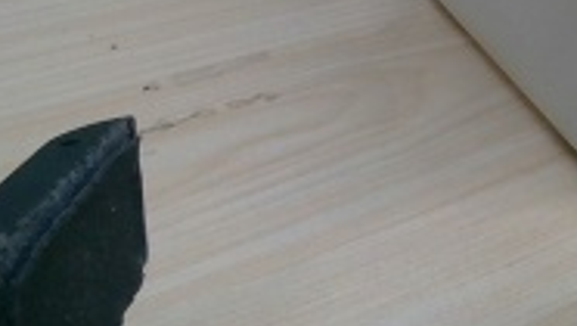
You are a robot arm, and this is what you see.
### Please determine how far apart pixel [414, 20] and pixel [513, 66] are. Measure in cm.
Approximately 6.2 centimetres.

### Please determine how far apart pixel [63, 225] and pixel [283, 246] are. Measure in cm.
Approximately 12.9 centimetres.

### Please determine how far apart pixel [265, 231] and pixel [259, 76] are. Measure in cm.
Approximately 7.8 centimetres.

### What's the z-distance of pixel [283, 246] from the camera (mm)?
Somewhere near 205 millimetres.

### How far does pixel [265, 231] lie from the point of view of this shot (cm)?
I'd estimate 21.0 centimetres.

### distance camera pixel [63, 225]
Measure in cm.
7.9 centimetres.

